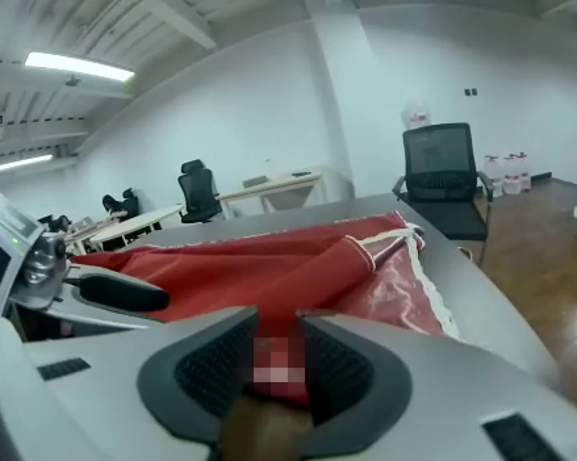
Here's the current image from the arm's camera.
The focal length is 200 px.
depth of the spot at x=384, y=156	2.07 meters
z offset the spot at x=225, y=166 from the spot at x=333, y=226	2.15 meters
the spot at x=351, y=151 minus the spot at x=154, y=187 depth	-0.92 meters
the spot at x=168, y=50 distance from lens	1.90 meters
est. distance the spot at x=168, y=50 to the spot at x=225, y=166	1.98 meters
